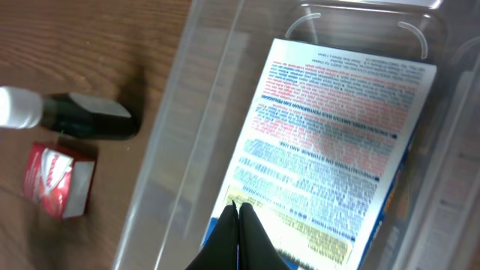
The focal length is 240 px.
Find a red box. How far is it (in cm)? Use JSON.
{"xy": [58, 175], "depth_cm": 26.7}
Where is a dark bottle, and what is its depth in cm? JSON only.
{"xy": [84, 116], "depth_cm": 21.0}
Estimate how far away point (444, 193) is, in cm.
15.3
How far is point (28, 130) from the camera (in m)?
0.36
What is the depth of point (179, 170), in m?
0.24
